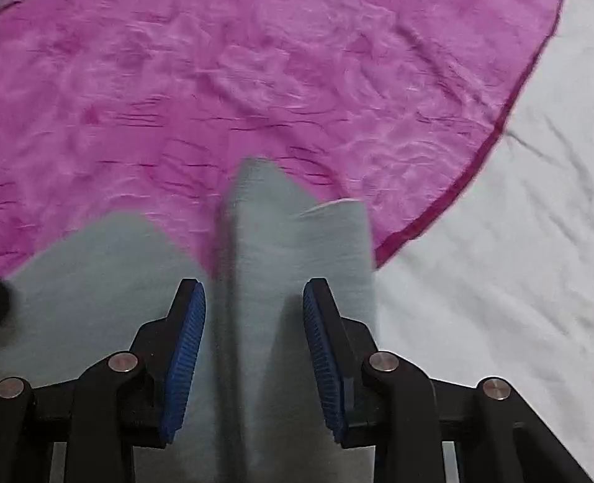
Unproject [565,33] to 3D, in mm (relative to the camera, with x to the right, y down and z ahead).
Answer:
(389, -267, 378)

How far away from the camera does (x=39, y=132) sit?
0.567 ft

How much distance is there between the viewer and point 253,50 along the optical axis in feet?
0.829

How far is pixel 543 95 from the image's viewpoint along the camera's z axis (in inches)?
11.00

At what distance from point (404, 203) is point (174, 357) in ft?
0.495

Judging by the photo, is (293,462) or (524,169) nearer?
(293,462)

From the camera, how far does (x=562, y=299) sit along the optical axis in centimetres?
17.7

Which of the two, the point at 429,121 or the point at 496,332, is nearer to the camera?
the point at 496,332

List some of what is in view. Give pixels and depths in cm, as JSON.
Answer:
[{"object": "grey knit pants", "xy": [254, 272], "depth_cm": 14.1}]

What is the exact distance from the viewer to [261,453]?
0.373 feet

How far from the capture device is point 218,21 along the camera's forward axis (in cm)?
26.7

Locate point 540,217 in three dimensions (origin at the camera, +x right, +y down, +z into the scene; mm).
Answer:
(156, -10, 208)

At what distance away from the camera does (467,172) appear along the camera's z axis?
0.220 m

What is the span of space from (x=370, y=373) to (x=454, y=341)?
3.84 inches

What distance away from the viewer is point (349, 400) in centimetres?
7.6

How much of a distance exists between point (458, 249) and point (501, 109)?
0.151 metres

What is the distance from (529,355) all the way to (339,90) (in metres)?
0.200

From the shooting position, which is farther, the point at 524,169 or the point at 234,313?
the point at 524,169
